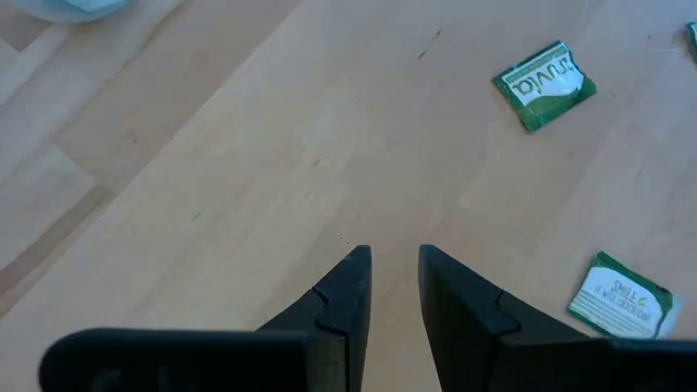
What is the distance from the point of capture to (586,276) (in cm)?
18.9

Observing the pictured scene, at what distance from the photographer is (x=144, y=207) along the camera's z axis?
180 millimetres

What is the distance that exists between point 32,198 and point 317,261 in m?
0.15

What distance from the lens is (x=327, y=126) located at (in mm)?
193

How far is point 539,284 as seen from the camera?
0.19 meters

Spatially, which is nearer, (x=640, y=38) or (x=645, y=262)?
(x=645, y=262)

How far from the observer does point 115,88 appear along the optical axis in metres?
0.19

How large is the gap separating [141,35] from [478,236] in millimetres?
216

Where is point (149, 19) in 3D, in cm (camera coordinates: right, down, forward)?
(-11.3, -10.1, 19.5)

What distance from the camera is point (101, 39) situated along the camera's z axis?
191mm

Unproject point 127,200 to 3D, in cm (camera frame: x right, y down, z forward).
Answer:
(-11.5, 0.0, 18.0)

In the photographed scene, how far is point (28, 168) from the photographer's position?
178 mm

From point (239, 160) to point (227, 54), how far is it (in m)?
0.06

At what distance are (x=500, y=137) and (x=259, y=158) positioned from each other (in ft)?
0.44

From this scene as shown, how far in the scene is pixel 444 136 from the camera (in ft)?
0.65

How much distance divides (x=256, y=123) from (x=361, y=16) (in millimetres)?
88

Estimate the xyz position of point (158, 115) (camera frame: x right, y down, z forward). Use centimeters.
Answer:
(-10.3, -4.5, 18.7)

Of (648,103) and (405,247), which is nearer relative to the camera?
(405,247)

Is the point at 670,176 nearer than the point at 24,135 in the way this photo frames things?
No

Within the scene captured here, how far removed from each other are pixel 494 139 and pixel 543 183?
0.04 metres

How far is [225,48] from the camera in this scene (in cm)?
19.6
